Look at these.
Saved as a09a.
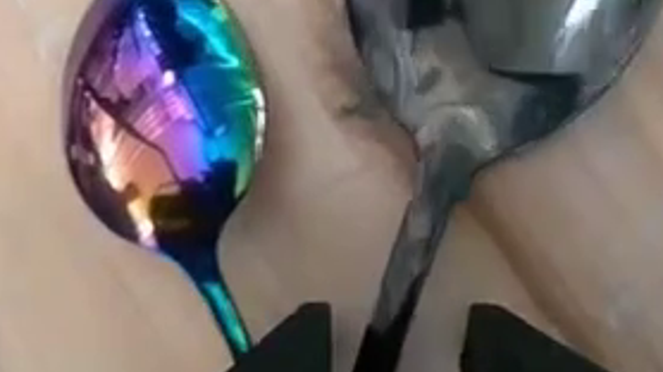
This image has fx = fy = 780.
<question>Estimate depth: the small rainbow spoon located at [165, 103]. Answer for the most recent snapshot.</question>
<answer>I'd estimate 4.0 in.</answer>
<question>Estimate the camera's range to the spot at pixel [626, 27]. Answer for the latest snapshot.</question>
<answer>About 3.6 in from the camera.</answer>
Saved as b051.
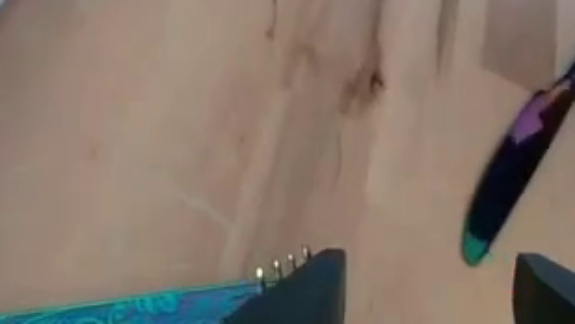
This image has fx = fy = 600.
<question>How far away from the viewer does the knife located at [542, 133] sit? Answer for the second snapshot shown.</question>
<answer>10.7 in, roughly.</answer>
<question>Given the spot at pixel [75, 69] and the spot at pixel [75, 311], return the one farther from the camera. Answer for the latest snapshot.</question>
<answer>The spot at pixel [75, 69] is further.</answer>
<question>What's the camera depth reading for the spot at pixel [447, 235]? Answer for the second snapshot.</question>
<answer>Approximately 9.2 in.</answer>
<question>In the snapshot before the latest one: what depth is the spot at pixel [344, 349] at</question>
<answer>It's roughly 4.2 in from the lens.</answer>
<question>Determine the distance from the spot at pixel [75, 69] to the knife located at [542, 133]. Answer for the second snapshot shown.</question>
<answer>I'd say 7.9 in.</answer>
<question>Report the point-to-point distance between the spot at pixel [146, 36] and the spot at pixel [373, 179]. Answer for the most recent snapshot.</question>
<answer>About 3.9 in.</answer>
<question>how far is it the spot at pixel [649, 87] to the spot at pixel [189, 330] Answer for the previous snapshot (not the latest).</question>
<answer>Roughly 2.8 in in a straight line.</answer>
